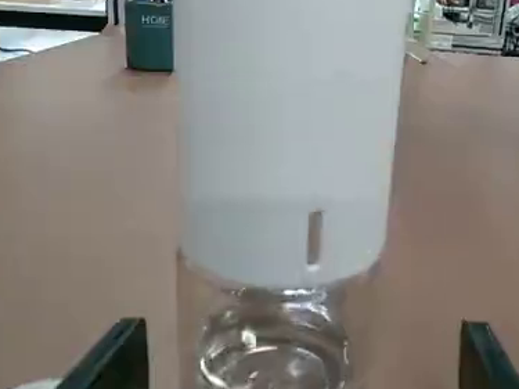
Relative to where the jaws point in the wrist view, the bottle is 1.3 cm down.
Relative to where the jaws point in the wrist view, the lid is 7.8 cm up.
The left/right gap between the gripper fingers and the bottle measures 0.9 cm left.
